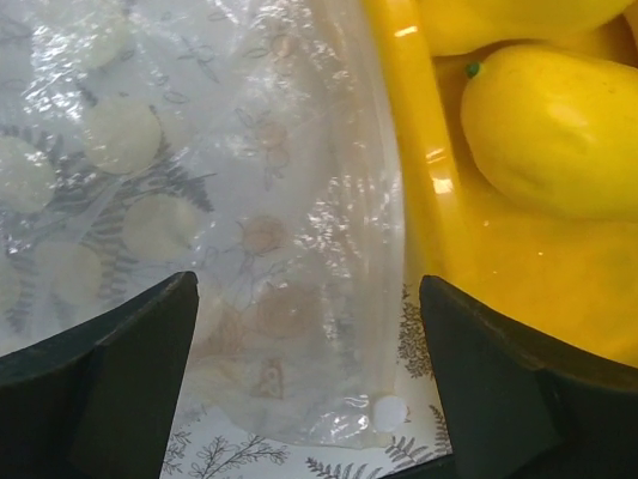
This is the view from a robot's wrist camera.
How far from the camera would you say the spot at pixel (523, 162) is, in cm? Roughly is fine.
Approximately 17 cm
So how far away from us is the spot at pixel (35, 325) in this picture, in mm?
Approximately 200 mm
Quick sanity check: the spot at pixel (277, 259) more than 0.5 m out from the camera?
Nope
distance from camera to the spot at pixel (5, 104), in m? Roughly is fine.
Approximately 0.17 m
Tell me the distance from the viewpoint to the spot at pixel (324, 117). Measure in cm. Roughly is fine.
Approximately 20 cm
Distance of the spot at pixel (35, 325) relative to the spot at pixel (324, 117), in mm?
Approximately 154 mm
